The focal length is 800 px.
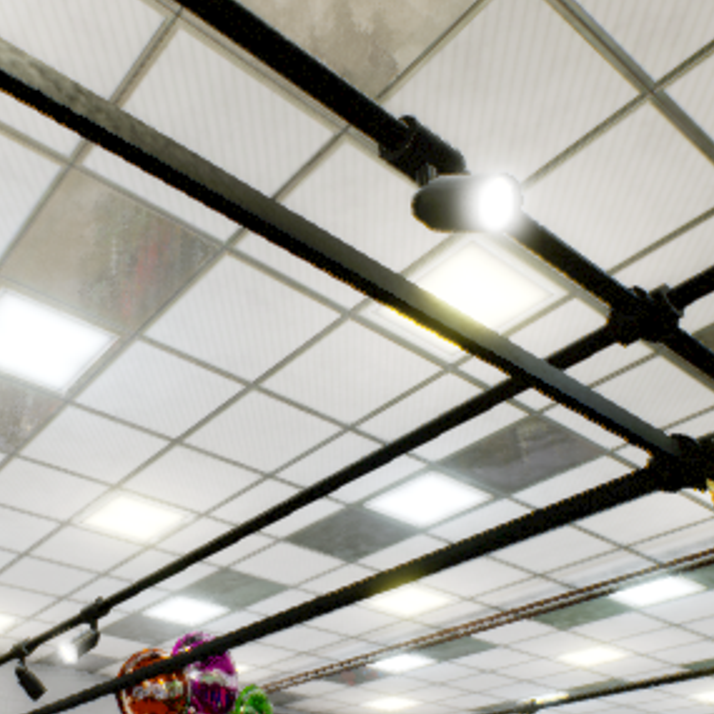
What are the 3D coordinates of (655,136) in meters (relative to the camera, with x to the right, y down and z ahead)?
(1.25, -0.93, 4.02)

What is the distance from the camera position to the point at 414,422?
227 inches

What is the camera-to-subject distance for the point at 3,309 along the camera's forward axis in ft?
14.4

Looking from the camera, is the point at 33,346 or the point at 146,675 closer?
the point at 146,675

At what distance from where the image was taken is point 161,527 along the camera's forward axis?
684 cm

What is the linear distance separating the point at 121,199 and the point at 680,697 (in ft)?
41.9

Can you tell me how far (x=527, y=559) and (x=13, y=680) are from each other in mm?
6852

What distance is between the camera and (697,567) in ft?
25.3

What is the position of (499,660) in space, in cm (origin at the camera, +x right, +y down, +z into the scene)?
(188, 415, 1095)

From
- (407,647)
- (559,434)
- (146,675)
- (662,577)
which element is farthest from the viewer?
(407,647)

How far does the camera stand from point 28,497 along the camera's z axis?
6.19 metres

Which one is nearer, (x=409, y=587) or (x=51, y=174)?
(x=51, y=174)

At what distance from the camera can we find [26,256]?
4.08m

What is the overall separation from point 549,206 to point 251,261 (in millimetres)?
1479

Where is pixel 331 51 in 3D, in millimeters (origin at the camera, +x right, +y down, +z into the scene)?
(-139, -1193, 3443)

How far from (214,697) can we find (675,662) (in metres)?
8.00

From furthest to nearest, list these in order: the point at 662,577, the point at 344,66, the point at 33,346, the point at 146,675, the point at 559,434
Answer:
the point at 662,577, the point at 559,434, the point at 33,346, the point at 344,66, the point at 146,675

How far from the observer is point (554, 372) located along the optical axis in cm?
170

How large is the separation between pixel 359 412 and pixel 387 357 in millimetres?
627

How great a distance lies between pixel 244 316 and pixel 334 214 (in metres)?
0.88

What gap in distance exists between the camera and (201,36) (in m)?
3.30

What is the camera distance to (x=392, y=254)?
4406 millimetres

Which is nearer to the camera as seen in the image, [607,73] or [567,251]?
[567,251]
